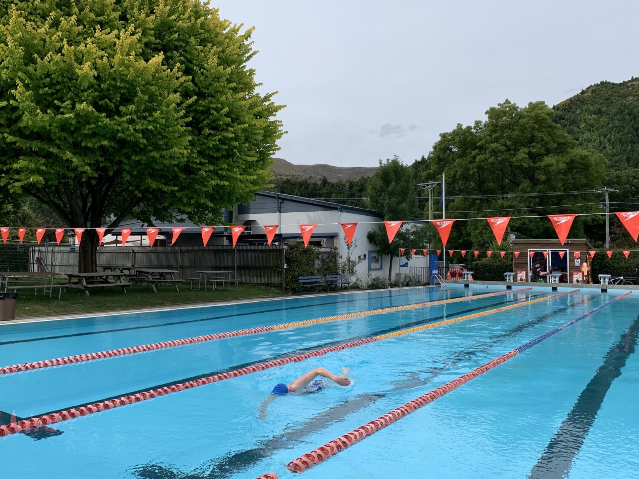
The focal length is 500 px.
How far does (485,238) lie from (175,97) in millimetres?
34516

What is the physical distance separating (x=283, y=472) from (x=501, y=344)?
771 cm

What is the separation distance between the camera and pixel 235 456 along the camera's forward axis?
4479 mm

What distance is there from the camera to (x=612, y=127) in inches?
3112

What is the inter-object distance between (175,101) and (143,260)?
15330 mm

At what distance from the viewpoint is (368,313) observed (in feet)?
51.5

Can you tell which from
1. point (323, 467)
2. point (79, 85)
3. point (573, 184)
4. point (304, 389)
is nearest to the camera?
point (323, 467)

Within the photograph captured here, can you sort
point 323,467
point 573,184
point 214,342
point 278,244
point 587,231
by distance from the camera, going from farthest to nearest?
point 587,231
point 573,184
point 278,244
point 214,342
point 323,467

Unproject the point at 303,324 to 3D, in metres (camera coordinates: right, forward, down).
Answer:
(-0.42, 13.04, 2.23)

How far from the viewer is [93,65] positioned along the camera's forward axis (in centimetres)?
1274

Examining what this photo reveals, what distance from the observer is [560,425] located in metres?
5.47

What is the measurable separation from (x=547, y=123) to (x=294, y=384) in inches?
1770

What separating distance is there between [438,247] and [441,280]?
12904 millimetres

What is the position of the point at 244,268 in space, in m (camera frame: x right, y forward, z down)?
(-3.54, 23.14, 1.35)

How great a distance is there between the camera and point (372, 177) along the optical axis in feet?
97.0

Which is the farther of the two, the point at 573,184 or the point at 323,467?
the point at 573,184

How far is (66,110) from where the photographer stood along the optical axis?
12306 mm

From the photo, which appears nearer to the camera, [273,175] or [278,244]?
[273,175]

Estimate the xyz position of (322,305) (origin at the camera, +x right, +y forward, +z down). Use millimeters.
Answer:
(86, 17917, 2375)

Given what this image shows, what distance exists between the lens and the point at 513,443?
16.1 ft

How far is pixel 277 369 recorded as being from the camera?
796cm

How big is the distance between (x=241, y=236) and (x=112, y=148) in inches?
518

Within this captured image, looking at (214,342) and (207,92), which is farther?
(207,92)
